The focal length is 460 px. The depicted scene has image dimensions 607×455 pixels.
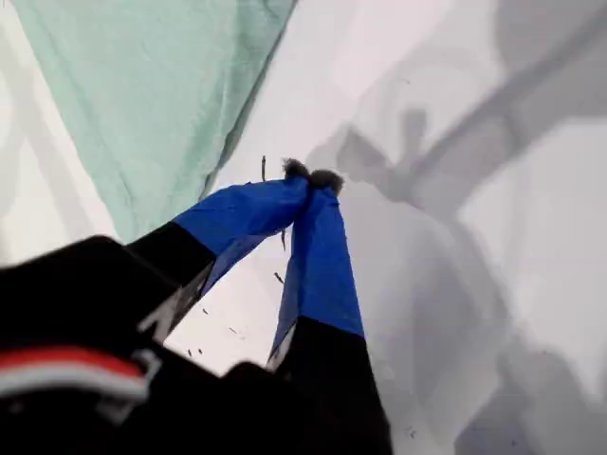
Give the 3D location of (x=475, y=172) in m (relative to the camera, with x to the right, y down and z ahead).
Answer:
(0.062, -0.020, 0.166)

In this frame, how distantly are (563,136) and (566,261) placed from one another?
0.040 m

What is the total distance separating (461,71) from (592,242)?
0.232ft

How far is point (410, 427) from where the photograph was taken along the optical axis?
199 millimetres

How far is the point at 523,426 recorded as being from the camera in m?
0.171

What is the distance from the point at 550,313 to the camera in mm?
159

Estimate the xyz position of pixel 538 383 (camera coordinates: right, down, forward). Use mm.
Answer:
(83, 55, 165)

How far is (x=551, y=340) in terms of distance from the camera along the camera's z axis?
16.0cm

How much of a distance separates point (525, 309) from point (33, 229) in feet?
1.308

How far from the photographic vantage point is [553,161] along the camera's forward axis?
0.150 m

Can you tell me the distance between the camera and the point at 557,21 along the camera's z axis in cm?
14.2

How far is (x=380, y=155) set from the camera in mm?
188

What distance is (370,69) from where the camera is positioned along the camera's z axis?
18.5 centimetres

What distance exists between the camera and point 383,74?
0.182 metres

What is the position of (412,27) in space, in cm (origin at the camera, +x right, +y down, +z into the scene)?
(4.1, -7.3, 17.1)

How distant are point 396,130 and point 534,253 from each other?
6.7cm

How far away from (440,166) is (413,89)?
0.031 metres
